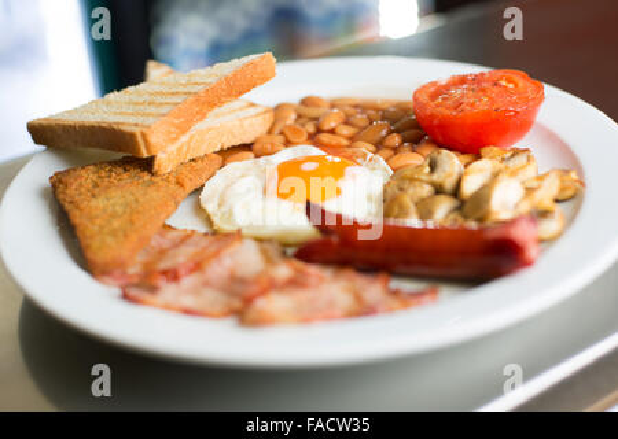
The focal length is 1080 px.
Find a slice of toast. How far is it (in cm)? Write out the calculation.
Pixel: (151, 110)
Endpoints: (39, 143), (272, 72)
Span in the image = √((272 - 39)² + (143 - 72)²) = 244 px
Physical span ≈ 11.6 cm
Depth = focal length · physical span / span in the image = 1080 · 11.6 / 244 = 51.3 cm
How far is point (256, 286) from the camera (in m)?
0.397
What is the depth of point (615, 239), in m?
0.410
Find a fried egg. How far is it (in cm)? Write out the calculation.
Pixel: (290, 192)
Endpoints: (201, 205), (389, 177)
Span in the image = √((389 - 201)² + (205 - 177)²) = 190 px
Physical span ≈ 8.3 cm
Depth = focal length · physical span / span in the image = 1080 · 8.3 / 190 = 47.2 cm
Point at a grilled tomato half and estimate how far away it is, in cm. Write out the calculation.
Pixel: (478, 109)
Endpoints: (416, 117), (543, 99)
Span in the image = √((543 - 416)² + (117 - 99)²) = 128 px
Physical span ≈ 5.9 cm
Depth = focal length · physical span / span in the image = 1080 · 5.9 / 128 = 49.8 cm
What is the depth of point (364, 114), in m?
0.553
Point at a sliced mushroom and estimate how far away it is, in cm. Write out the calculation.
Pixel: (495, 200)
Endpoints: (464, 216), (522, 185)
Span in the image = √((522 - 464)² + (216 - 185)²) = 66 px
Physical span ≈ 2.5 cm
Depth = focal length · physical span / span in the image = 1080 · 2.5 / 66 = 40.9 cm
